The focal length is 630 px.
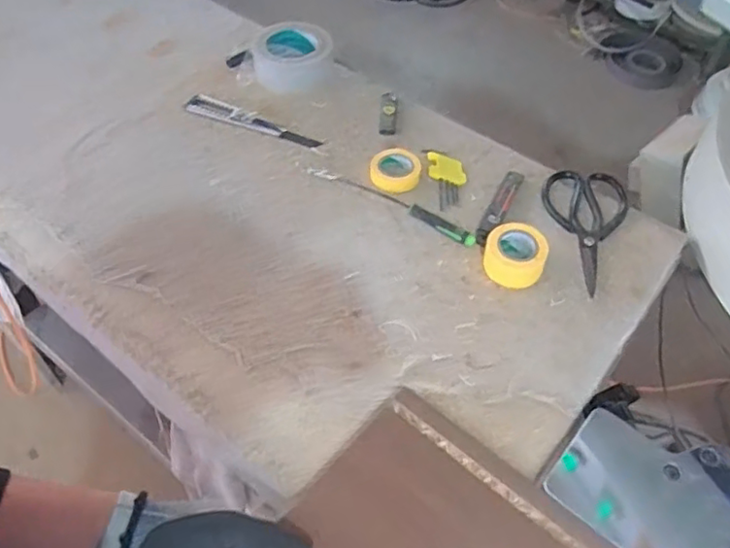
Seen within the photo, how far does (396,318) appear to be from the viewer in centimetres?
66.4

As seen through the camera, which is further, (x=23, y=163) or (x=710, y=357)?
(x=710, y=357)

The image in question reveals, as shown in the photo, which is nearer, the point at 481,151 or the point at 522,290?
the point at 522,290

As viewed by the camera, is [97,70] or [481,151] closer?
[481,151]

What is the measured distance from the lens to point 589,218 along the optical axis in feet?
2.464

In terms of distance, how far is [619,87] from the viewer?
2265 mm

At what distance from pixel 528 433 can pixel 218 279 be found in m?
0.367

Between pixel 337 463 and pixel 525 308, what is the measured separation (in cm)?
26.0

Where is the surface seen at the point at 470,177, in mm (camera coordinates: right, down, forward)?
(133, -122, 797)

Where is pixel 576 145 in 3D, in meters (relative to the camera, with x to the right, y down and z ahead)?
(0.738, -0.449, 2.185)

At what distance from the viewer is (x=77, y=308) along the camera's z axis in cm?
69.6

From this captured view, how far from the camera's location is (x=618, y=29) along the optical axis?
2.375 metres

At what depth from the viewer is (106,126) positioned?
2.819ft

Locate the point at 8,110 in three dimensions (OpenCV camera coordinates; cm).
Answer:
(-47.0, -21.6, 86.0)

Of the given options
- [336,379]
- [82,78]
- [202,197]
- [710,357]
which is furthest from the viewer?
[710,357]

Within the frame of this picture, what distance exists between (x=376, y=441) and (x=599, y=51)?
2.249m

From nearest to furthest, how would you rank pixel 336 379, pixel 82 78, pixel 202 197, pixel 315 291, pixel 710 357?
pixel 336 379 → pixel 315 291 → pixel 202 197 → pixel 82 78 → pixel 710 357

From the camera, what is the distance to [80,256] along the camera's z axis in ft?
2.381

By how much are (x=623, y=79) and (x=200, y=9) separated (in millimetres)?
1753

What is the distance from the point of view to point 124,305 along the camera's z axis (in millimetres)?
683

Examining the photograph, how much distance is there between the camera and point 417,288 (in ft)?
2.262

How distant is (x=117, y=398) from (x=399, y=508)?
0.975 meters

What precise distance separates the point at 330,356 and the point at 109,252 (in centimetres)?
29.0
